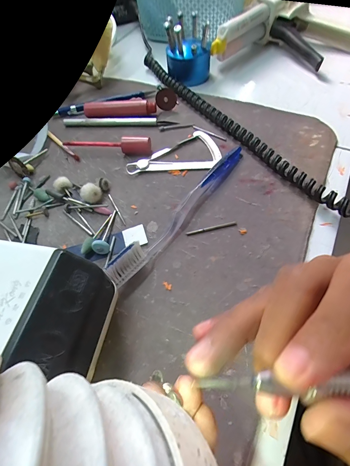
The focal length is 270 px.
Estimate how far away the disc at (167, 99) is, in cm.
33.4
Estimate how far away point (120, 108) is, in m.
0.328
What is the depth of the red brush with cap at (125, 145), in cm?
29.6
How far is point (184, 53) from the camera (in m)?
0.337
